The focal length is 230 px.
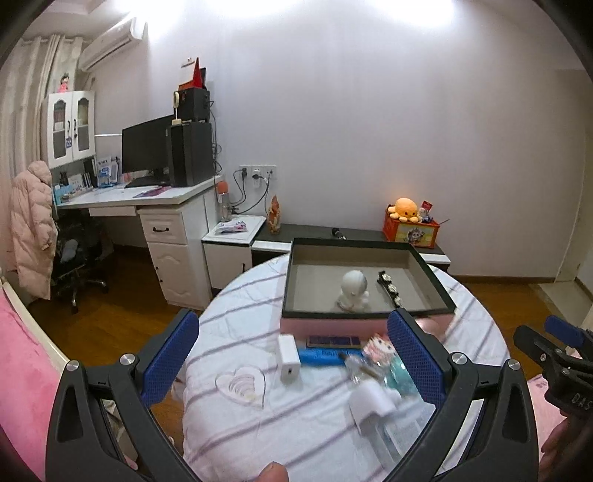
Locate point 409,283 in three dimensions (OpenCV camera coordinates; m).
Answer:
(0.255, 0.085, 0.440)

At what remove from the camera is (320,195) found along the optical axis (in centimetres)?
144.7

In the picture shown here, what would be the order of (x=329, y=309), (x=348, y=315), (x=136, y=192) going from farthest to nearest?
(x=136, y=192), (x=329, y=309), (x=348, y=315)

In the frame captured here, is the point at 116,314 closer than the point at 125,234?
Yes

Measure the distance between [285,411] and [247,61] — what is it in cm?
165.2

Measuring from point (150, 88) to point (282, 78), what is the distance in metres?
1.067

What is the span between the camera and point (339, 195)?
143.2cm

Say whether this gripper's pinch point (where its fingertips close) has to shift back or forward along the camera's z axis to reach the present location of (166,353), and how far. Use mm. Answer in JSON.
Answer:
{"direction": "back", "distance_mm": 59}

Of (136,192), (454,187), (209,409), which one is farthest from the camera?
(454,187)

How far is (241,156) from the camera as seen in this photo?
1398mm

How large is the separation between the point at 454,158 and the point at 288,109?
1160 mm

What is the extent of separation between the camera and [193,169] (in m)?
1.161

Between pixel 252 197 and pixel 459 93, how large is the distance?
5.453 feet

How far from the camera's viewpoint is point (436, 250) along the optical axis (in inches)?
48.77

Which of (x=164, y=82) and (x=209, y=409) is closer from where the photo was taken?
(x=209, y=409)

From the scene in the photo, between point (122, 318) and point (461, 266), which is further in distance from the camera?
point (461, 266)

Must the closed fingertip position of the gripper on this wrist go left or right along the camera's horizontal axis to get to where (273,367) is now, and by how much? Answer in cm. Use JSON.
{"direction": "left", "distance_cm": 2.3}

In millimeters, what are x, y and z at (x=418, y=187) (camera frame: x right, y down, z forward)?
(856, -381, 1323)

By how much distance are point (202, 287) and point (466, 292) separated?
1.315 m

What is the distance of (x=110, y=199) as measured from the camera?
3.556 feet

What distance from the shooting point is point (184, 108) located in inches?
40.28

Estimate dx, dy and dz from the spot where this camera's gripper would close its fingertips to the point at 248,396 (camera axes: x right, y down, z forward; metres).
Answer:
(-0.051, 0.151, 0.101)

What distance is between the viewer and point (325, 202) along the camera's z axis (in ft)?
4.795

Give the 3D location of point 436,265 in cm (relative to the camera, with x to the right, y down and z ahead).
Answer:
(84.8, 12.6, 113.8)

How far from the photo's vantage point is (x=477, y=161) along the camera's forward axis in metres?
1.149

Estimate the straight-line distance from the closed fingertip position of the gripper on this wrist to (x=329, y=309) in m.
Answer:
0.269

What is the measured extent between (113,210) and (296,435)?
1447 millimetres
